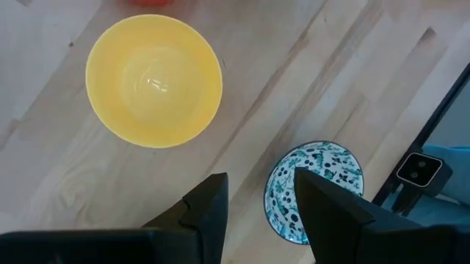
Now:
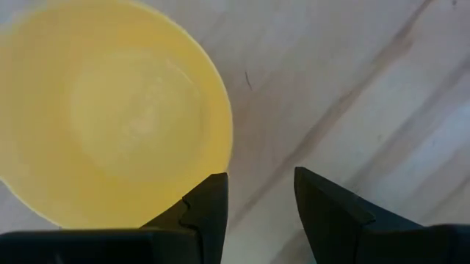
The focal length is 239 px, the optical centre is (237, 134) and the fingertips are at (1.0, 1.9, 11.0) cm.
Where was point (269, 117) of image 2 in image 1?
[236, 85]
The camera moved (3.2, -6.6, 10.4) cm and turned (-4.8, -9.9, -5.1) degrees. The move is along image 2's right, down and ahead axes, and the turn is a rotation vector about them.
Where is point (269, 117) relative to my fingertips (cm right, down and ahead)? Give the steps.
In image 1: (236, 85)
Lens distortion: small
Without the rotation = (236, 85) rotated by (4.8, 9.9, 5.1) degrees = (284, 65)
Disparity in y = 65 - 117 = -52 px
Pixels from centre = 65 - 134 = -69 px
Depth = (focal length · move down - pixels from centre · move ahead) / disparity = (239 · (-6.6) - (-69) · 10.4) / (-52) = (-1577.4 - (-717.6)) / (-52) = -859.8 / (-52) = 16.5 cm
Right of the camera = (x - centre x) · depth / focal length = (269 - 237) · 16.5 / 239 = 2.2 cm
Down from the camera = (y - centre y) · depth / focal length = (117 - 134) · 16.5 / 239 = -1.2 cm
Offset = (right, down, depth) - fingertips = (2.2, -1.2, 16.5) - (1.0, 1.9, 11.0) = (1.2, -3.1, 5.5) cm
Would closing now pinch that exact spot? no
